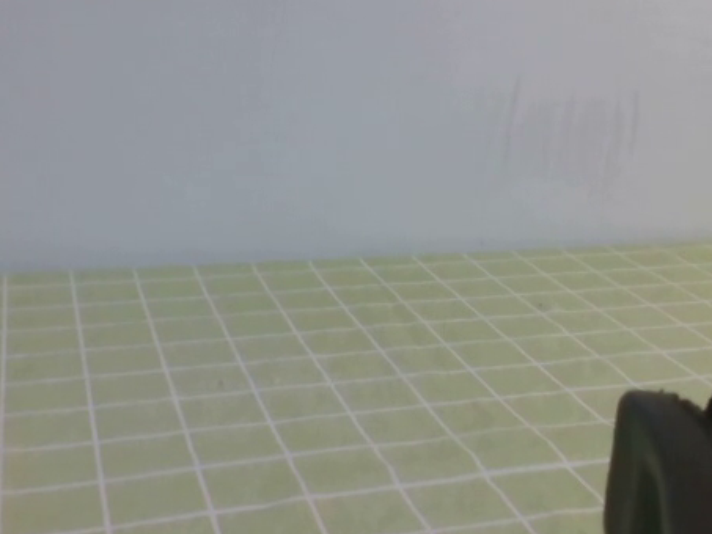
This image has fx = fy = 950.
Input: Between the pale wall located at [305, 63] and pixel [527, 467], what's the distance? Use inches. No need to be exact.
Output: Around 15in, point to point.
Input: Depth of the pale wall located at [305, 63] from the viewer? Use inches. No need to be exact.
Output: 29in from the camera.
Input: In this picture, how far from the camera is pixel [392, 93]? Use inches. No need to be exact.
Output: It's about 30in away.
Input: What is the distance between the camera and pixel [337, 338]? Use inches. No need to be exact.
Output: Roughly 26in from the viewpoint.
